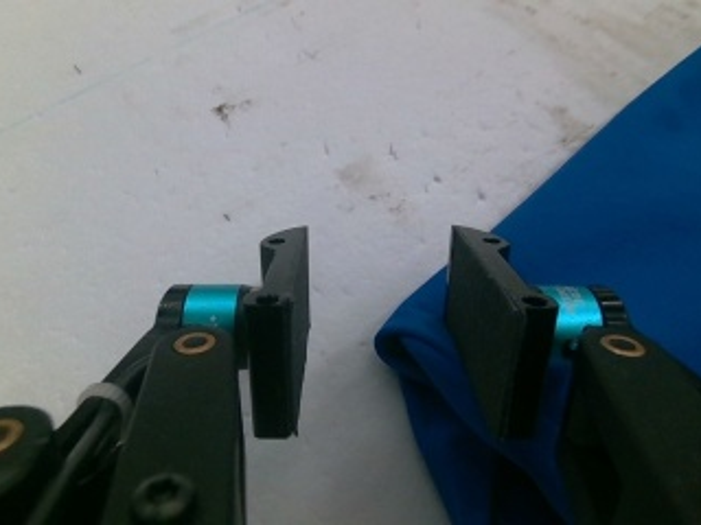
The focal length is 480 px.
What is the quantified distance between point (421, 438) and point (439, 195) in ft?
0.235

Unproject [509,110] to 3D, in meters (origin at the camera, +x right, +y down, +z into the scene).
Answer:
(0.054, -0.052, 0.162)

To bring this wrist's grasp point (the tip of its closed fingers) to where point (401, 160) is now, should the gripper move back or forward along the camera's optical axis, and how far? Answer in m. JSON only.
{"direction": "forward", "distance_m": 0.038}

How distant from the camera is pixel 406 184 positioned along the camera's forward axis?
0.145 metres

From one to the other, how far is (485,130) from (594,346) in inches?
4.05

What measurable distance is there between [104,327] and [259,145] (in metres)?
0.071

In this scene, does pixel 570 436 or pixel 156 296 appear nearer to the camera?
pixel 570 436

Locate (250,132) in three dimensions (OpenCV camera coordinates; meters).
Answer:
(-0.032, -0.042, 0.154)

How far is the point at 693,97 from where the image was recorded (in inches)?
6.51

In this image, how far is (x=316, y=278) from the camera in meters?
0.128

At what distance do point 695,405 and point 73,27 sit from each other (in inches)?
8.66

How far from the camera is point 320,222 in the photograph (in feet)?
0.450

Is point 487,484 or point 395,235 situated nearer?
point 487,484

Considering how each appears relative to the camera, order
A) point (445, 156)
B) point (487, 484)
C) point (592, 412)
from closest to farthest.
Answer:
point (592, 412) → point (487, 484) → point (445, 156)

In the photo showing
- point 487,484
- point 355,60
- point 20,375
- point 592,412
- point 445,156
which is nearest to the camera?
point 592,412

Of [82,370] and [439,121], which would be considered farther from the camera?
[439,121]

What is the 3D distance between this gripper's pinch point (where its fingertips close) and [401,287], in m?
0.018

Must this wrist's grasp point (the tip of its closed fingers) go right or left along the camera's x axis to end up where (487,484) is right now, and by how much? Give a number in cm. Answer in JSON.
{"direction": "right", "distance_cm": 1.8}

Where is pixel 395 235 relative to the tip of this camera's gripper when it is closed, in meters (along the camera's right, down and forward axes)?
(0.006, -0.010, 0.024)

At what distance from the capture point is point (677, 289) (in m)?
0.120

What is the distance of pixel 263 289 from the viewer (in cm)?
7.8

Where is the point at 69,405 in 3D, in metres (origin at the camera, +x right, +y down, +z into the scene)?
(-0.066, 0.034, 0.109)

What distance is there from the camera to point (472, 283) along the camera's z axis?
0.092 m

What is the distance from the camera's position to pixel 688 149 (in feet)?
0.495

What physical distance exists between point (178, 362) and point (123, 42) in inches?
6.23

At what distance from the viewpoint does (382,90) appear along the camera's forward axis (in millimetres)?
166

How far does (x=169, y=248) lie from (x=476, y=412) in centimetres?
9.0
